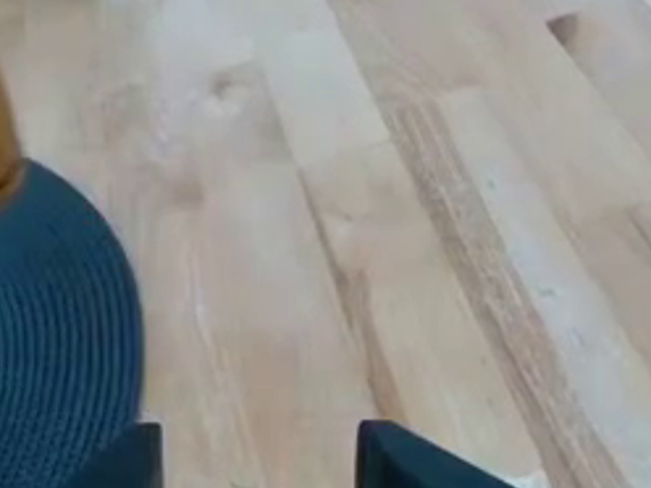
What's the z-distance of the spot at (x=19, y=345) from the camera? (in centimeters) Leave out the unit.
=> 36
For this photo, is the spot at (x=573, y=221) or the spot at (x=143, y=40) closer to the camera?
=> spot at (x=573, y=221)
What's the depth of the spot at (x=387, y=142) in this frame? (in centimeters) Leave out the unit.
=> 41
Need depth of the spot at (x=452, y=150) from the camera. (in centimeters) Leave out the unit.
=> 40
Give the depth of the spot at (x=423, y=240) relative to the camera. (in centimeters) Leave out the unit.
=> 37
Tell me how far into the scene the spot at (x=557, y=337) sits, measured from the camera. (in centimeters) Leave out the unit.
=> 33
